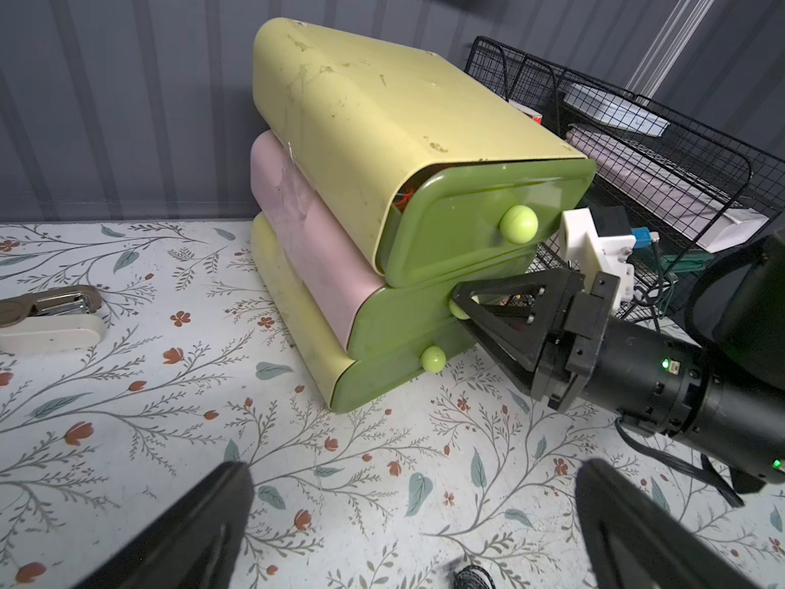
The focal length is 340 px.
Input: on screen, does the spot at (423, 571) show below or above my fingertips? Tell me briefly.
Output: The spot at (423, 571) appears below the fingertips in the 2D image.
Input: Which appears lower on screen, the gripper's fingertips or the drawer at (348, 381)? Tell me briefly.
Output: In the image, the gripper's fingertips appear lower than the drawer at (348, 381).
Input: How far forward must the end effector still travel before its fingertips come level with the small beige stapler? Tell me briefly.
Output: About 0.16 m along the axis.
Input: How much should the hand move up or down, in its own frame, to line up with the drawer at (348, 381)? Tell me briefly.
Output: Move the gripper 0.09 m down.
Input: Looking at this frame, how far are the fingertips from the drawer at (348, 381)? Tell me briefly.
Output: That's about 0.17 m.
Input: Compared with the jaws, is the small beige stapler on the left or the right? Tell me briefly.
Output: Looks like left.
